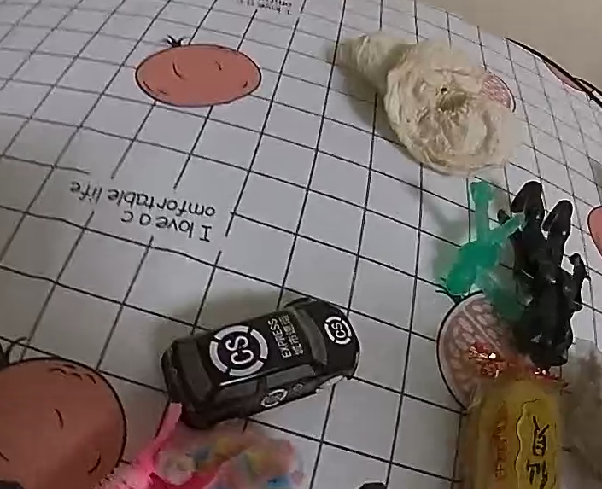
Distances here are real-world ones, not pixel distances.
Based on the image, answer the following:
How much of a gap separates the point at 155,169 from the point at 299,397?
4.91 inches

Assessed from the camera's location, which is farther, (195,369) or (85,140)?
(85,140)

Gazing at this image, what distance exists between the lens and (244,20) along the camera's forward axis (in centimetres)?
33.5

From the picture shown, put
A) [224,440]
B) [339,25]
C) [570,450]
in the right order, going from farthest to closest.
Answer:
[339,25] > [570,450] > [224,440]

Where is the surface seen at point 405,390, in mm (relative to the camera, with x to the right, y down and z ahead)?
(44, 57, 206)

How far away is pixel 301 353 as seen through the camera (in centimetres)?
17.4

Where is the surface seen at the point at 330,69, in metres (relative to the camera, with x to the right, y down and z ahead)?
(0.023, -0.111, 0.322)

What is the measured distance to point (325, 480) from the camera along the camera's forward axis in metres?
0.176

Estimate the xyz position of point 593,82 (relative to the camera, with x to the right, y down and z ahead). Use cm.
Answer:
(33.0, -19.2, 49.9)

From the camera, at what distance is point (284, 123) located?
279mm

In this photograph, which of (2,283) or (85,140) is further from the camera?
(85,140)

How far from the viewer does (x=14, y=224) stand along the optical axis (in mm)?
203

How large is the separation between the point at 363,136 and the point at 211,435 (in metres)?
0.185

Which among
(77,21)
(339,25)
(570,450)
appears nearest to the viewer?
(570,450)

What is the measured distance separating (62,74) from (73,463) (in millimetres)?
215

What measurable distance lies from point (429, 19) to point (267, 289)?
313 millimetres

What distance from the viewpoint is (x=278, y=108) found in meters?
0.285

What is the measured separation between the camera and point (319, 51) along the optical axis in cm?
33.1

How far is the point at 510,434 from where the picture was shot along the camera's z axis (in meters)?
0.177

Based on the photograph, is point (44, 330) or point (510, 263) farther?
point (510, 263)

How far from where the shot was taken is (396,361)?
21.2cm

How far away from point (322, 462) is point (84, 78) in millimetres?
234

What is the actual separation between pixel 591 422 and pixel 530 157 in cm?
18.8
